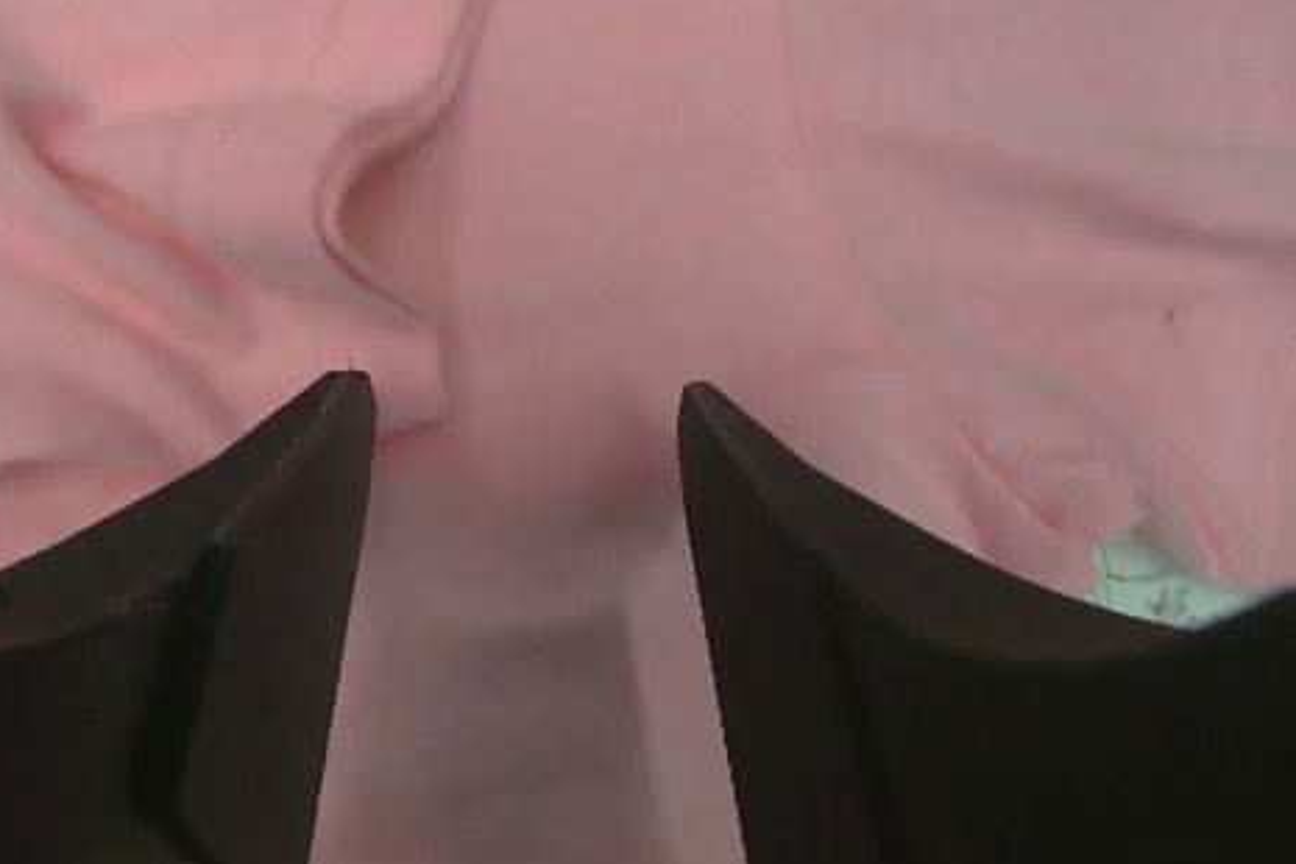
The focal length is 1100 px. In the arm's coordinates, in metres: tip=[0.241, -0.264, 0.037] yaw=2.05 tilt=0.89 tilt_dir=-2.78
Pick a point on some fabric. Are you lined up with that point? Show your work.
Fabric: pixel (887, 23)
Going straight down, the gripper lands at: (501, 387)
Error right in the picture: about 0.064 m
Error up in the picture: about 0.058 m
Picture right, in the arm's axes = (cos(yaw), sin(yaw)) = (cos(2.05), sin(2.05)) = (-0.461, 0.887)
Picture up, in the arm's axes = (-sin(yaw), cos(yaw)) = (-0.887, -0.461)
Move = error right * picture right + error up * picture up = 0.064 * (-0.461, 0.887) + 0.058 * (-0.887, -0.461) = (-0.081, 0.030) m
Target = tip + move = (0.241, -0.264) + (-0.081, 0.030) = (0.160, -0.234) m
Distance to move = sqrt((-0.081)^2 + 0.030^2) = 0.086 m
Lined up (within 0.02 m)? 0.086 >= 0.02, so no
